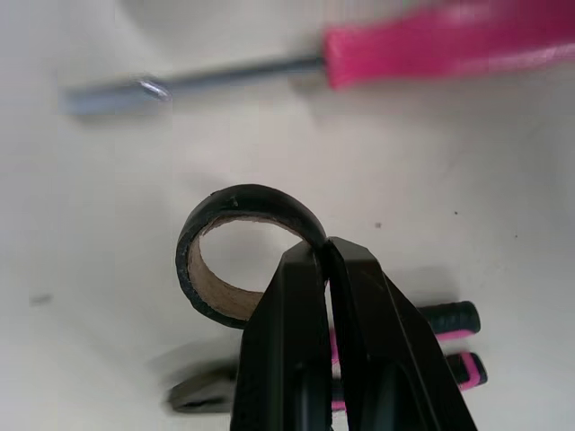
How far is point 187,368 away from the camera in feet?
0.56

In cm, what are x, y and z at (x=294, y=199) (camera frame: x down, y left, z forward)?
(-0.4, -0.1, 8.7)

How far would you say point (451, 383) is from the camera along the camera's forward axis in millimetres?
57

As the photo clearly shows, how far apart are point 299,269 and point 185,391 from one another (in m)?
0.12

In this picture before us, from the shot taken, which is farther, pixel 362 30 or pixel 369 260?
pixel 362 30

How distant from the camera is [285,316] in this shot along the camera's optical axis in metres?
0.06

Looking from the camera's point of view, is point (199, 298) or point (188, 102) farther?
point (188, 102)

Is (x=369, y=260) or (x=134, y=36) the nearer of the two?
(x=369, y=260)

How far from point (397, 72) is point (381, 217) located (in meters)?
0.05

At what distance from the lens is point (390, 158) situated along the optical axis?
0.12m

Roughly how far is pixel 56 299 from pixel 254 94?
126 millimetres

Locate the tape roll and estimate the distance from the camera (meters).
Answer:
(252, 198), 0.082 meters

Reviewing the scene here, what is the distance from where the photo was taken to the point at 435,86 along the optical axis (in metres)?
0.11

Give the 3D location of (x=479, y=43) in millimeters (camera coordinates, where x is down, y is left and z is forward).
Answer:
(-48, -53, 97)

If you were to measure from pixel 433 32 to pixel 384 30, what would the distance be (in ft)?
0.04

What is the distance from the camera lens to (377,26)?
97 mm

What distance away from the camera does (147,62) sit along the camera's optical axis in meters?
0.11

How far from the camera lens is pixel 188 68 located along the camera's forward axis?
111mm

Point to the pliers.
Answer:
(440, 318)
